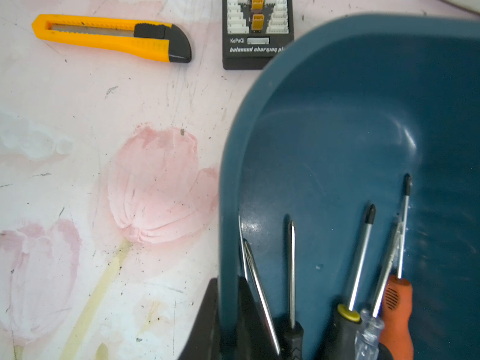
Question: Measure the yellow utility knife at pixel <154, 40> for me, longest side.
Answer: 16.0 cm

